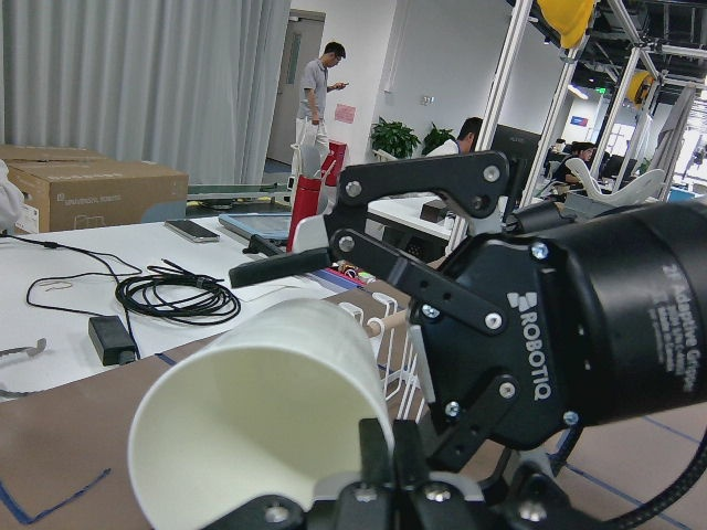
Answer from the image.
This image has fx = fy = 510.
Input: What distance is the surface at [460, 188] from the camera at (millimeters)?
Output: About 183 mm
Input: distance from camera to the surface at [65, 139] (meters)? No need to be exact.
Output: About 3.41 m
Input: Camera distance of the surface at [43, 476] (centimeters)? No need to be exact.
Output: About 46 cm
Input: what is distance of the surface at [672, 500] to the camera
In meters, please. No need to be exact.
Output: About 0.24 m
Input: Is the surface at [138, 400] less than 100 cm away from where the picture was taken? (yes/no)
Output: Yes
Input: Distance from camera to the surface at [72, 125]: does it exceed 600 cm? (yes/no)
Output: No
